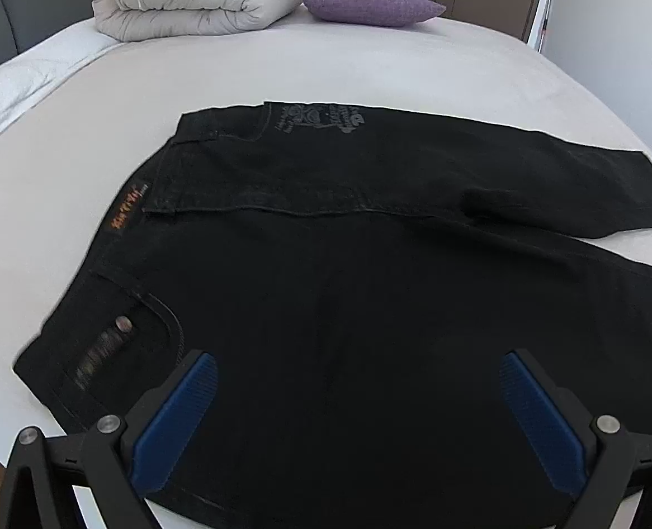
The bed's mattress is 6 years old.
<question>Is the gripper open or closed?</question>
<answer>It's open.</answer>
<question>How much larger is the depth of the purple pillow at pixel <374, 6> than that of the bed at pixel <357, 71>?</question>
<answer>I'd say 27cm.</answer>
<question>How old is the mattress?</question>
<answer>The mattress is 6 years old.</answer>
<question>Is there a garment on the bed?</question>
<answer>Yes, there is.</answer>
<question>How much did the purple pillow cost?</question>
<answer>I can't tell the pillow's price from the photo.</answer>
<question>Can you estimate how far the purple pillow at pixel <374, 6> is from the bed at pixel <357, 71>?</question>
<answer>Estimated: 51cm.</answer>
